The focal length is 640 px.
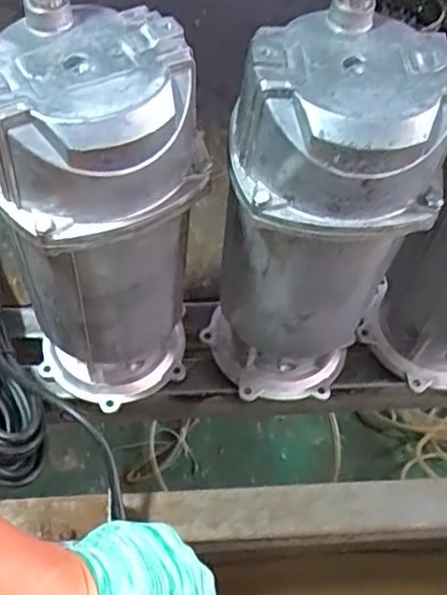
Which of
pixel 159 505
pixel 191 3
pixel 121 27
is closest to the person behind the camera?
pixel 121 27

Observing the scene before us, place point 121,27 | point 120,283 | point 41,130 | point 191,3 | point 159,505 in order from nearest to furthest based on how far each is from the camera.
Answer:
point 41,130 → point 121,27 → point 120,283 → point 159,505 → point 191,3

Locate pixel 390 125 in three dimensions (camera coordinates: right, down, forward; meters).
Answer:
(0.086, -0.089, 0.341)

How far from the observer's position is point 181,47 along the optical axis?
35.4cm

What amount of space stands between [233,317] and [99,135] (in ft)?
0.777

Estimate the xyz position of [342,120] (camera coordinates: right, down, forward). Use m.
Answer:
(0.061, -0.091, 0.337)

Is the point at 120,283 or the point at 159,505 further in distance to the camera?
the point at 159,505

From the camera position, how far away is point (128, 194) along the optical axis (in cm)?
35.5

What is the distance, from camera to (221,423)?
137.0 centimetres

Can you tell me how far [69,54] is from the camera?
347 millimetres

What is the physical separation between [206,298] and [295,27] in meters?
0.300

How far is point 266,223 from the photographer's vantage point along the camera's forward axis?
381 mm

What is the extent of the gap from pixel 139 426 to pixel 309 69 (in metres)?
1.082

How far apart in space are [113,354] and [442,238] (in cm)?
25.7

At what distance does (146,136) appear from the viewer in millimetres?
327

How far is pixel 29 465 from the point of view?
490 millimetres

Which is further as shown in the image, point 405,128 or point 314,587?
point 314,587

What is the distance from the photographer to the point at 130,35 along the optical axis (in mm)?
363

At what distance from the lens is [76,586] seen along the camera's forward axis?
1.187 ft

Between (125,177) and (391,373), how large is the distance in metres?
0.357

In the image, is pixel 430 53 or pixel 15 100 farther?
pixel 430 53

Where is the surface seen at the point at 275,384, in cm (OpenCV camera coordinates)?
(4.6, 7.7, 56.0)

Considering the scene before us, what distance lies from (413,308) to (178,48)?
295mm
